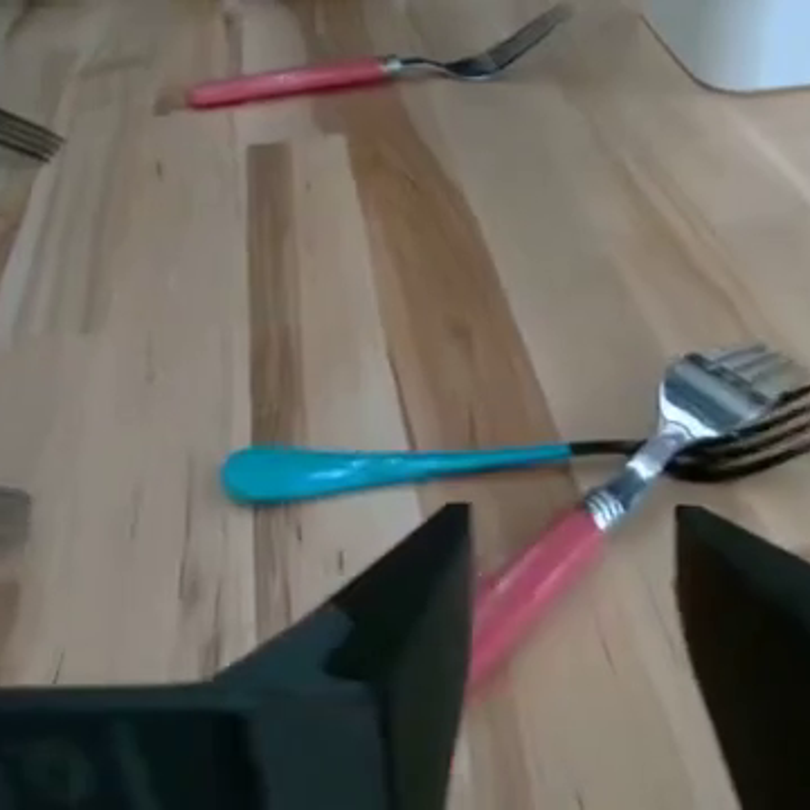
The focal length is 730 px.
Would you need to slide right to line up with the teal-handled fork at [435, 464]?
no
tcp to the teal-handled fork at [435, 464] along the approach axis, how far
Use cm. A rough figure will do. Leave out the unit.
9
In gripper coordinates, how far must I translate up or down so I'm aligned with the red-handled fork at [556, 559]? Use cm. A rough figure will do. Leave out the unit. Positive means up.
-4
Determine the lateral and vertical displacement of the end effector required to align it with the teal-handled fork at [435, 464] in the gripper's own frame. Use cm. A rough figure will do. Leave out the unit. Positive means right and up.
[-3, -3]
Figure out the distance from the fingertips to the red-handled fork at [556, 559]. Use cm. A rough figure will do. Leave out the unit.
7
